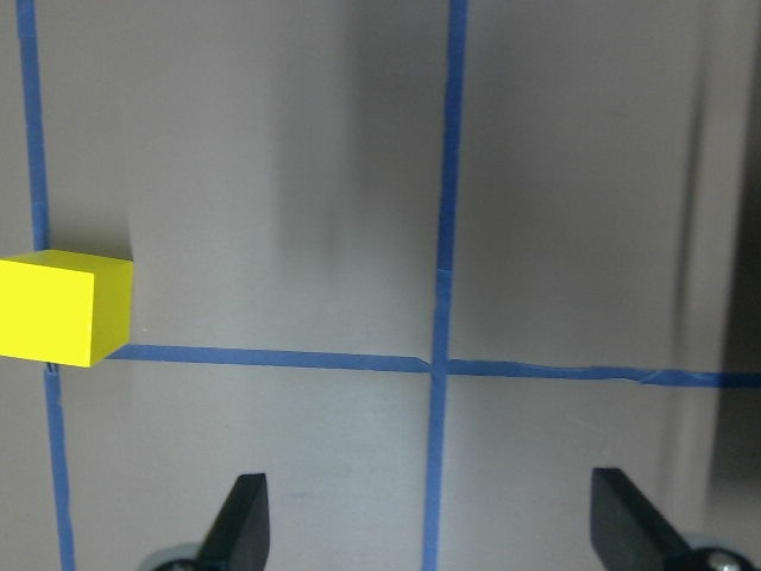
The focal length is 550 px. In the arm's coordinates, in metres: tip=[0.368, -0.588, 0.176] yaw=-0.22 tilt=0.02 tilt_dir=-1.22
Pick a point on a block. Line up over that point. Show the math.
Block: pixel (64, 300)
Spot straight below the gripper: (402, 341)
Gap right in the picture ≈ -0.176 m
Gap up in the picture ≈ 0.037 m
Picture right, in the arm's axes = (cos(yaw), sin(yaw)) = (cos(-0.22), sin(-0.22)) = (0.976, -0.218)
Picture up, in the arm's axes = (-sin(yaw), cos(yaw)) = (0.218, 0.976)
Move = gap right × picture right + gap up × picture up = -0.176 × (0.976, -0.218) + 0.037 × (0.218, 0.976) = (-0.164, 0.074) m
New position = tip + move = (0.368, -0.588) + (-0.164, 0.074) = (0.204, -0.514) m
Distance to move = √((-0.164)² + 0.074²) = 0.180 m
Lined up to begin with (within 0.02 m)? 0.180 ≥ 0.02, so no
